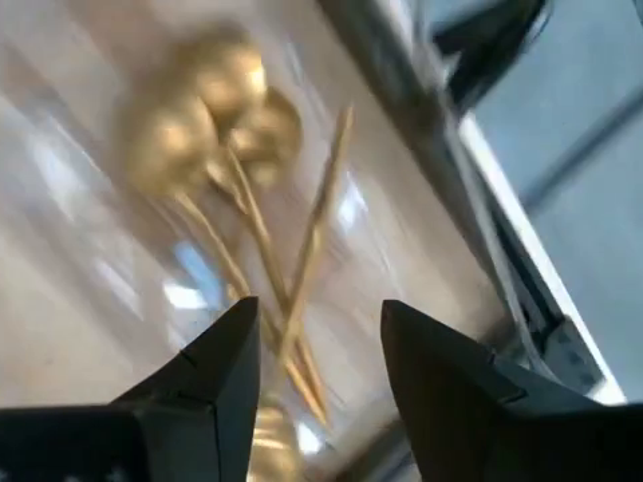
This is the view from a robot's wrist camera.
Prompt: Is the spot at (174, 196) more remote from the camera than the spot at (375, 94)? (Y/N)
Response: N

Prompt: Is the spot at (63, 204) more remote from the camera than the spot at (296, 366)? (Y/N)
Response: N

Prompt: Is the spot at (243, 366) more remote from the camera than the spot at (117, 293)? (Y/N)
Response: N

